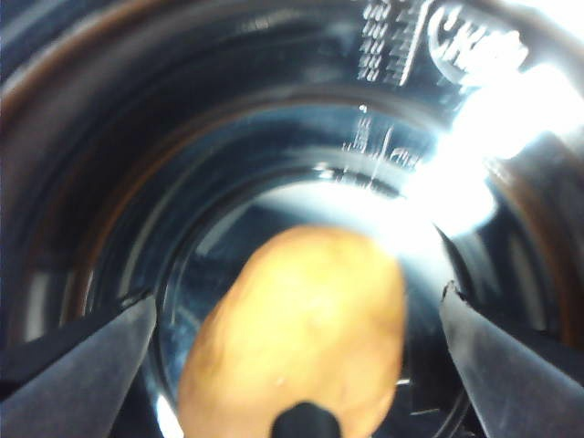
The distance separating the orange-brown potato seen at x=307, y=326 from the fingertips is 3 centimeters.
